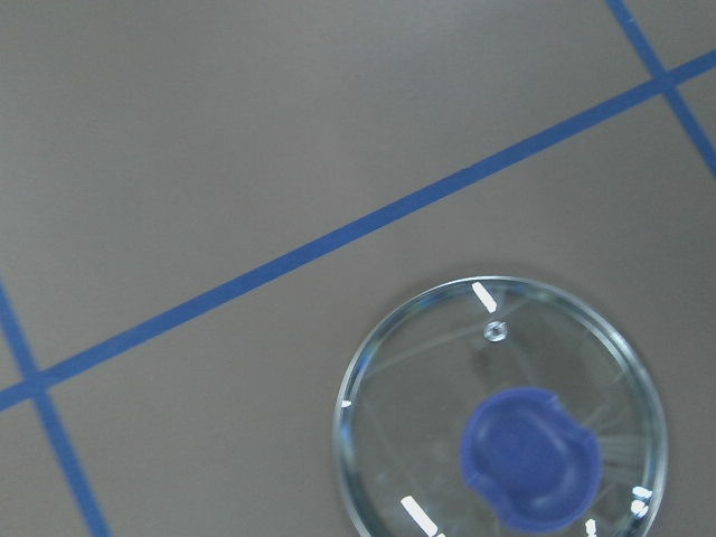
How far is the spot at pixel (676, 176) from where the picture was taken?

About 31.3 cm.

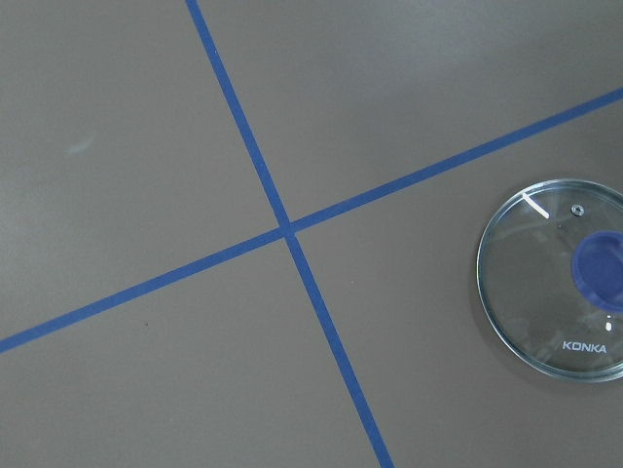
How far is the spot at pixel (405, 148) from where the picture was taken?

About 41.5 cm.

